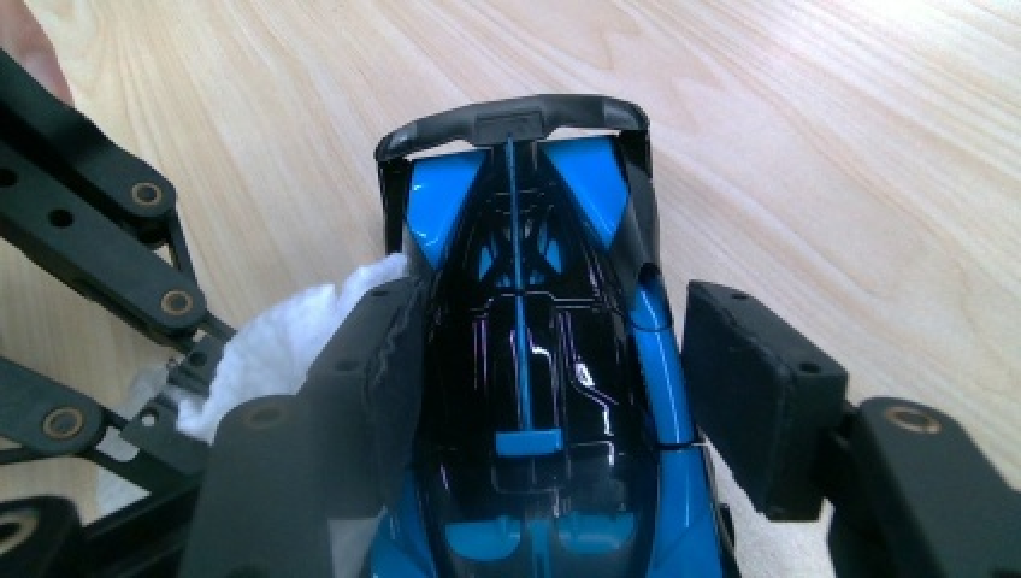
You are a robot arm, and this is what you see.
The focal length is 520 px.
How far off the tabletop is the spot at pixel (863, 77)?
Measured up from the tabletop, the spot at pixel (863, 77) is at 0.000 meters.

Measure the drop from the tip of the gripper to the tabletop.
The fingertips are 0.024 meters off the tabletop.

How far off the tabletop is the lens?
The camera is 0.126 meters above the tabletop.

